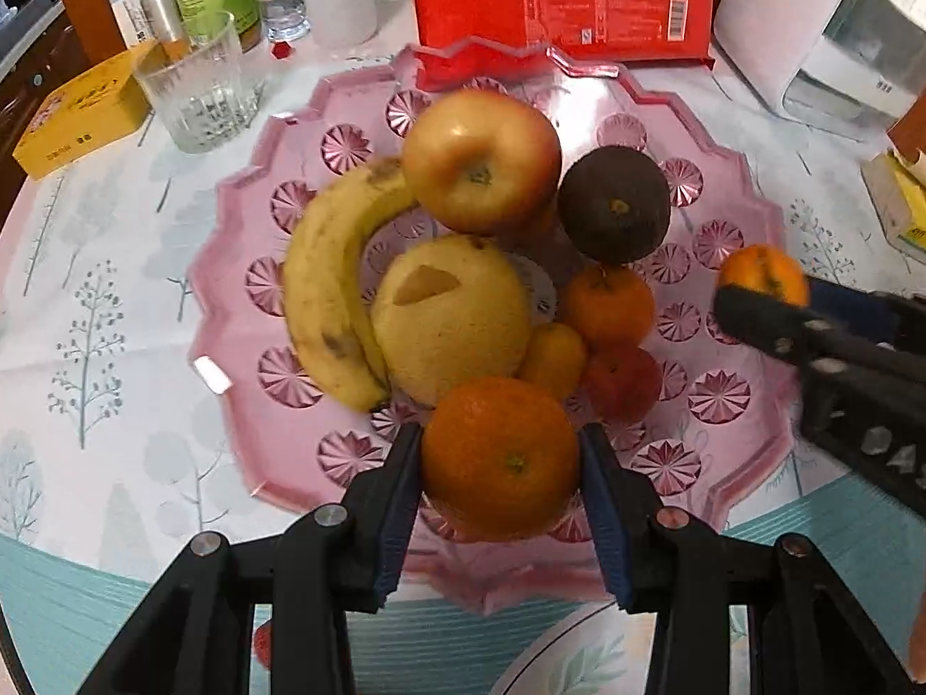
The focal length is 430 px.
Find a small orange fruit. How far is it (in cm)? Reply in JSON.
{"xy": [760, 267], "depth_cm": 13.5}
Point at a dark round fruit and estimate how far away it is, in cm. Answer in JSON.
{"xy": [612, 203], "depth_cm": 16.3}
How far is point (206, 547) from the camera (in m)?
0.062
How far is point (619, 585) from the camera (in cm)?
6.9
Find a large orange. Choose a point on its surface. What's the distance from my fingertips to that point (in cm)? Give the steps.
Where the fingertips would meet: at (493, 438), depth ≈ 13.1 cm
Large orange: at (499, 466), depth ≈ 9.9 cm
Ahead = object depth − fingertip depth = 9.9 − 13.1 = -3.2 cm
Right of the fingertips ≈ 0.1 cm
Down from the fingertips ≈ -0.1 cm
Distance = √(ahead² + right² + down²) = √((-3.2)² + 0.1² + (-0.1)²) = 3.2 cm
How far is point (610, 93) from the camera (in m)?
0.222
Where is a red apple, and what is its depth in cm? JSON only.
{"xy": [480, 156], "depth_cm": 15.5}
